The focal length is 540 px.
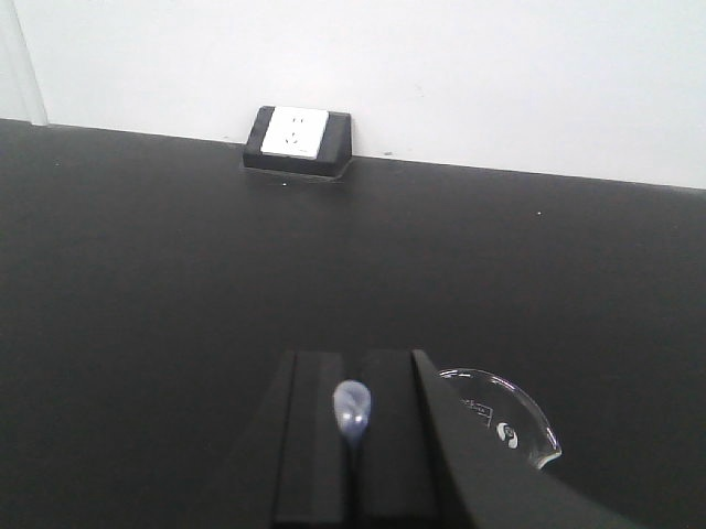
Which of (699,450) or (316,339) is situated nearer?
(699,450)

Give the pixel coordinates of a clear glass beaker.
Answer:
[502,417]

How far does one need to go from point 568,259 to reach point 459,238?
119 mm

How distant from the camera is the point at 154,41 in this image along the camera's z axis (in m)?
0.840

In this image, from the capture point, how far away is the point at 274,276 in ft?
1.851

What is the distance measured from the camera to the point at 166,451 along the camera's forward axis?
14.95 inches

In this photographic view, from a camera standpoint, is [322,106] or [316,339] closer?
[316,339]

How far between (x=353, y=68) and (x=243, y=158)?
21.4 centimetres

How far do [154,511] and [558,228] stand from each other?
0.516m

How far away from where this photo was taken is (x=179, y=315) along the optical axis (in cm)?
50.7

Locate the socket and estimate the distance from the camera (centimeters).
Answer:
[295, 139], 79.1 centimeters

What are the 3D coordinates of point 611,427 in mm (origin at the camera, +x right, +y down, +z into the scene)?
(187, 131, 398)

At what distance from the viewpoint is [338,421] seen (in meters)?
0.091

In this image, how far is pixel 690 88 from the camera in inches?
26.88

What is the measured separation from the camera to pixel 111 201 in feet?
2.332

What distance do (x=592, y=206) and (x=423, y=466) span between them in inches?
26.95

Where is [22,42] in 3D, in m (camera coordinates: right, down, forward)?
(-0.543, -0.336, 0.900)

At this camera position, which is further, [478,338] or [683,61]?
[683,61]

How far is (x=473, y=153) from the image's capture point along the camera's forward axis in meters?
0.799
